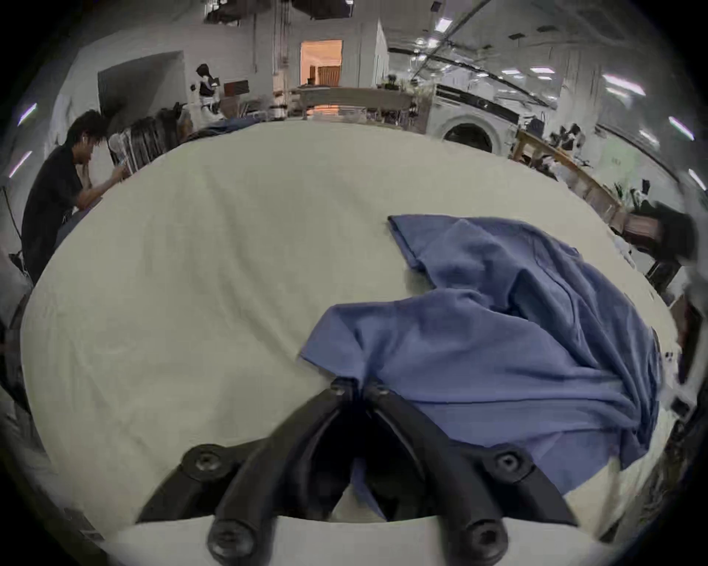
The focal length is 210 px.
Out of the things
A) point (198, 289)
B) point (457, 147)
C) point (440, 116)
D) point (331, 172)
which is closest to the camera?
point (198, 289)

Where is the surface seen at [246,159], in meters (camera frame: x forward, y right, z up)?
(0.322, -0.206, 0.237)

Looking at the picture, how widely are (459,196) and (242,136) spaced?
24.47 inches

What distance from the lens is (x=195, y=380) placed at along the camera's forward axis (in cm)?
10.1

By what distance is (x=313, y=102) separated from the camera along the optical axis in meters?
1.077

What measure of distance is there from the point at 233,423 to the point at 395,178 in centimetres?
33.9

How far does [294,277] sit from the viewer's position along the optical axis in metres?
0.159

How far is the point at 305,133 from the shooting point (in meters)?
0.482

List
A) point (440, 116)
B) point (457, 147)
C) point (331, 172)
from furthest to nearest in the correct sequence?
point (440, 116) → point (457, 147) → point (331, 172)

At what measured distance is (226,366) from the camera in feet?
0.364

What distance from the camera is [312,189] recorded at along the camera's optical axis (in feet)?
0.808

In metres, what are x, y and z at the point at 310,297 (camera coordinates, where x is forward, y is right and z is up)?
(0.150, -0.032, -0.010)

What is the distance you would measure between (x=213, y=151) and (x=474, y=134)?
1413 millimetres

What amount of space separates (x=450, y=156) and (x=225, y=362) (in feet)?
2.022

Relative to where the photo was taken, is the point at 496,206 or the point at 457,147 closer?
the point at 496,206

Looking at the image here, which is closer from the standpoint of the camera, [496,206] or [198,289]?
[198,289]

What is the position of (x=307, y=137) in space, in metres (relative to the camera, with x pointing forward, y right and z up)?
(0.441, -0.117, 0.368)

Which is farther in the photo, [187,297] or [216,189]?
[216,189]

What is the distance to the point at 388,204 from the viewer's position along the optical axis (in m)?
0.237

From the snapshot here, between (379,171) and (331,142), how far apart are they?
0.691 feet

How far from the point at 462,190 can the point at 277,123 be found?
74.8cm

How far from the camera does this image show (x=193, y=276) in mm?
149

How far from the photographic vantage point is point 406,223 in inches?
8.69
